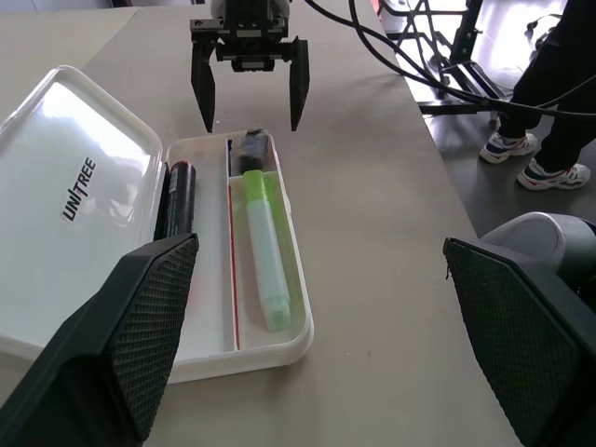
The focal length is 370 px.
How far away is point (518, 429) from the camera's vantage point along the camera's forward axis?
0.070m

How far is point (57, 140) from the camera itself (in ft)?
0.655

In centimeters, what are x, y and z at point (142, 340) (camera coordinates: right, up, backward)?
(-2.8, -2.1, -6.7)

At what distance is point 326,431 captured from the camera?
6.39 inches

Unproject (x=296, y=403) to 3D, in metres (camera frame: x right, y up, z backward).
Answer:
(0.000, -0.085, -0.172)

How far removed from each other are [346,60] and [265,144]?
0.205 metres

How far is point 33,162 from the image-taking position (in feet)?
0.591

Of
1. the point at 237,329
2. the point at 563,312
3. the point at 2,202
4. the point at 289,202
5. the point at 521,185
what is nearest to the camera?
the point at 563,312

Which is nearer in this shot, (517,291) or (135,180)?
(517,291)

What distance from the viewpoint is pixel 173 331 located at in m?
0.082

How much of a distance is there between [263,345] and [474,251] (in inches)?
5.32

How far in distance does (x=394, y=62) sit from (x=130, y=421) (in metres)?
0.459

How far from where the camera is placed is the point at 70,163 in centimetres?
20.2

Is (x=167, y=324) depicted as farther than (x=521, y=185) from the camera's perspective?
No

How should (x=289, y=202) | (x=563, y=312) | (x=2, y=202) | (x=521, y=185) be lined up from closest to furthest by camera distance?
(x=563, y=312) < (x=2, y=202) < (x=289, y=202) < (x=521, y=185)

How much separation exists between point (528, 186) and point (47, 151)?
146.5 centimetres

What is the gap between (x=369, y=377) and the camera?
0.178 m

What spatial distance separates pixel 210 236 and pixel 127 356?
192mm

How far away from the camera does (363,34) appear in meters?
0.476

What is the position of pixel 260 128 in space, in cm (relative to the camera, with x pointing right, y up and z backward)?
(-3.4, 9.0, -33.7)

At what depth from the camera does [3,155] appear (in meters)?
0.167

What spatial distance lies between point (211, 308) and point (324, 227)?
3.63 inches

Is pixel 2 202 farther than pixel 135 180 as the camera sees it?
No
